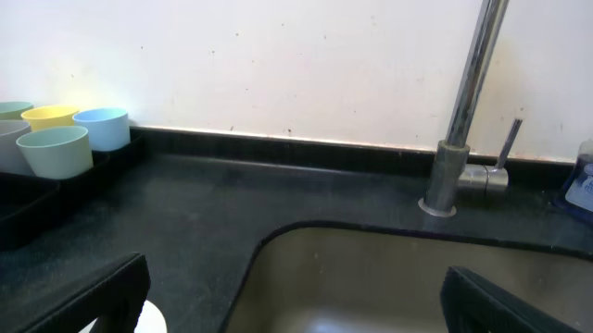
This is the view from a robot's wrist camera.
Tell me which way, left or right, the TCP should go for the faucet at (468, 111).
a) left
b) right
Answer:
b
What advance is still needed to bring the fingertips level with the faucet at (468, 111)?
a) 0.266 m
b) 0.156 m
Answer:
a
